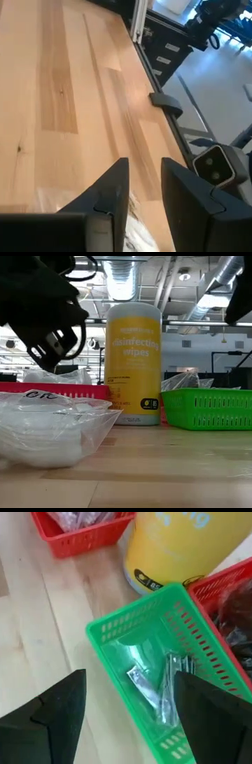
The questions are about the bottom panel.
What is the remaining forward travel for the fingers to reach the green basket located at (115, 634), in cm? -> 15.2
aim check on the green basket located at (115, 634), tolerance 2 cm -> No.
